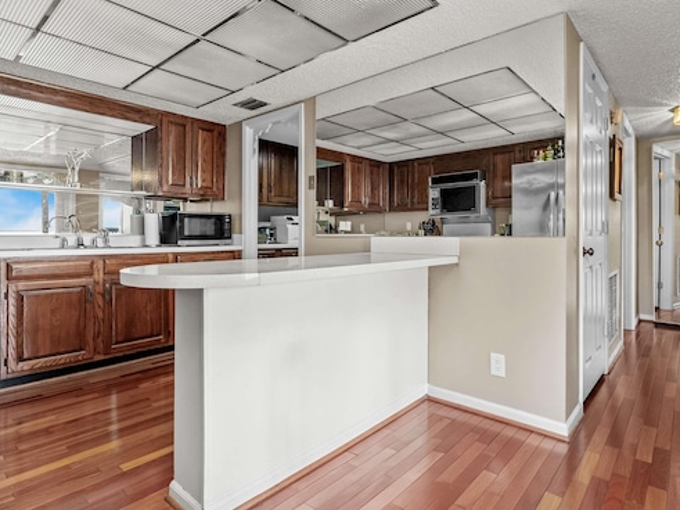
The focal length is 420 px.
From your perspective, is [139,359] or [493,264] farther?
[139,359]

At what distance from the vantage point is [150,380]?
322cm

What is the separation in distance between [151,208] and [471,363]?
336 cm

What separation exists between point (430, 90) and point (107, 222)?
3097mm

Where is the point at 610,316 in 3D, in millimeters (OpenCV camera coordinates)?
(2182, 497, 3254)

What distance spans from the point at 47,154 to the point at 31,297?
1402 millimetres

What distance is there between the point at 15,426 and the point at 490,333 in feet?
8.89

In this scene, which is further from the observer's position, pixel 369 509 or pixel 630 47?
pixel 630 47

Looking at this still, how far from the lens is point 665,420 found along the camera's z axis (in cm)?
229

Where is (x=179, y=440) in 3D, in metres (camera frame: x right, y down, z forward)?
(-0.62, 0.72, 1.74)

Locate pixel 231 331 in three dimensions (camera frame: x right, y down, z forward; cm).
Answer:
(-40, 29, 165)

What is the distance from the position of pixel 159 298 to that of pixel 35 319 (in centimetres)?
83

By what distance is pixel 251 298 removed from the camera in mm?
1712

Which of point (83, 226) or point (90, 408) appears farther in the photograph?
point (83, 226)

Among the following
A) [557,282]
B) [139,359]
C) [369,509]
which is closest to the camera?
[369,509]

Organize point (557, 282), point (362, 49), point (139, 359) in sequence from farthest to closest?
point (139, 359) → point (362, 49) → point (557, 282)

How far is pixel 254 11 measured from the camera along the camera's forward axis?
7.18 ft

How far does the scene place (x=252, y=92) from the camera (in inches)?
134

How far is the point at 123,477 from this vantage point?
77.2 inches

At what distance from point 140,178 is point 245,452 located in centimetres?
324

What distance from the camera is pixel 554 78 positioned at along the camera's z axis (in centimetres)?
219

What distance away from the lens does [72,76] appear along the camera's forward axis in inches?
123

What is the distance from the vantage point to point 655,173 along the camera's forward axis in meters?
4.77
